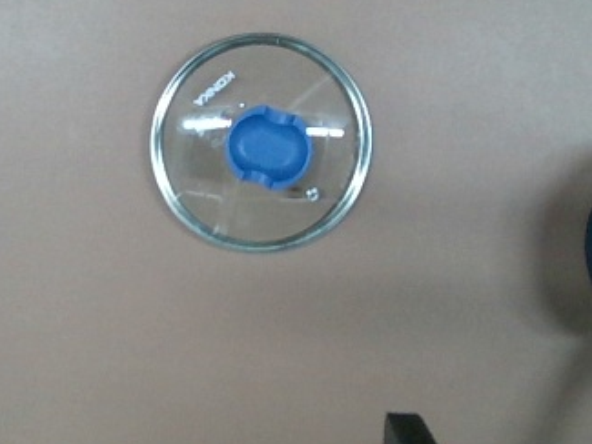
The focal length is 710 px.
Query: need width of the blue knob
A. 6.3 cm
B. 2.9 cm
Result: A
